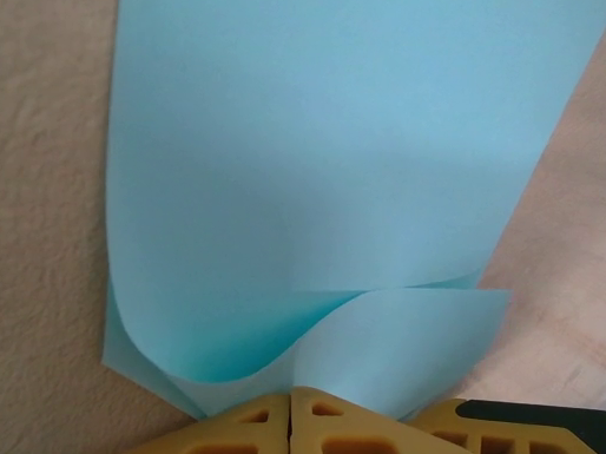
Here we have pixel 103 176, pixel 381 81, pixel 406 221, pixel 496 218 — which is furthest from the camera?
pixel 496 218

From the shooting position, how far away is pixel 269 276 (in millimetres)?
74

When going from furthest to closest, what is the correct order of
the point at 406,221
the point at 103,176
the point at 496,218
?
1. the point at 496,218
2. the point at 406,221
3. the point at 103,176

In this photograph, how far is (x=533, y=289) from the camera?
0.165m

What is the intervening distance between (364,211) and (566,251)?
0.393 ft

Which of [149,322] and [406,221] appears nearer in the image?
[149,322]

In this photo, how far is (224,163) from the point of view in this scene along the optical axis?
0.195 feet

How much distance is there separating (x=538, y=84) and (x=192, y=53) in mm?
82

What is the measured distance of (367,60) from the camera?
0.222 feet

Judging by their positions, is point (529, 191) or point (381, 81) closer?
point (381, 81)

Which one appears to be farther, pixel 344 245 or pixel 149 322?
pixel 344 245

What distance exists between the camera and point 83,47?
0.143 feet

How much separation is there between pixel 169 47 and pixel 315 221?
36 mm

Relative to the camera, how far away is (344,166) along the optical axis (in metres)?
0.074

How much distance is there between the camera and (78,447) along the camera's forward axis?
65 mm

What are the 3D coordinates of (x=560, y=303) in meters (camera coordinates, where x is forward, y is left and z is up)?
(0.196, -0.108, -0.032)

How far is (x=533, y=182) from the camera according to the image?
0.123 metres

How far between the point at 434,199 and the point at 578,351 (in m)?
0.233

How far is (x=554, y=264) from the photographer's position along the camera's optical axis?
0.545 feet

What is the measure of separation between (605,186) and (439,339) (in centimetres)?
9.0

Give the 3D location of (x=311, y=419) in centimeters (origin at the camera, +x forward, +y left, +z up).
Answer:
(7.5, -0.1, -3.2)

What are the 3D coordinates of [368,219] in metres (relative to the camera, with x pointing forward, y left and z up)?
(0.084, -0.012, 0.001)

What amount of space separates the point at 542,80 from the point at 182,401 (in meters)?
0.098
